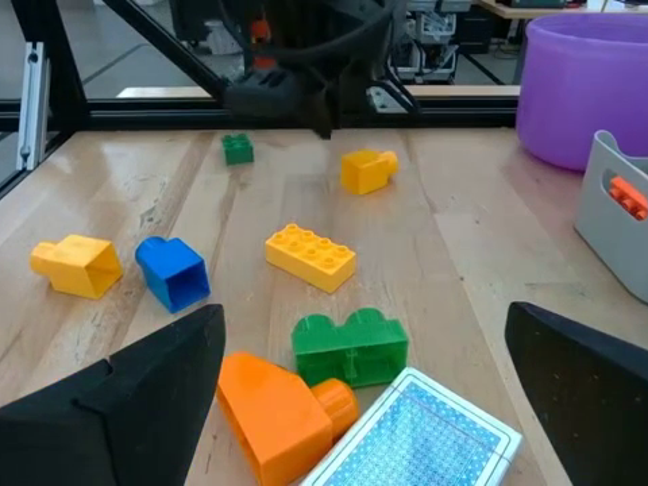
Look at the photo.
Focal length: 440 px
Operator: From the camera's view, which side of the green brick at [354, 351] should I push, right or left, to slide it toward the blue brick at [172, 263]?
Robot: right
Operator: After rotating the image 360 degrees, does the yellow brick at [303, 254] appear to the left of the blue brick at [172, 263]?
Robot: no
